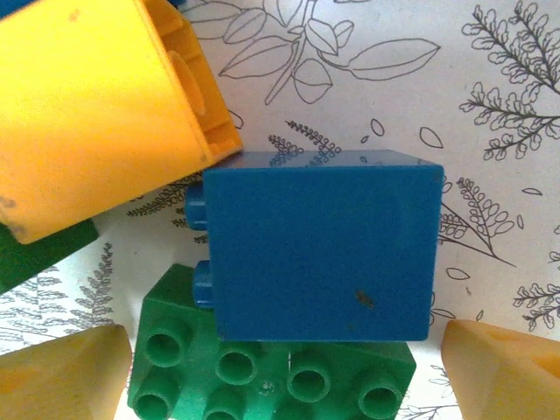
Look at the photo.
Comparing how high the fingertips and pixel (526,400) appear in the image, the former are higher.
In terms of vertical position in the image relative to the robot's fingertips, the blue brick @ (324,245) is further up.
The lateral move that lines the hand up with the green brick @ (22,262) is 0.052 m to the left.
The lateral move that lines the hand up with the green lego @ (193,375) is 0.022 m to the left.
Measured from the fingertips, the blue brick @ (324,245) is 0.047 m away.
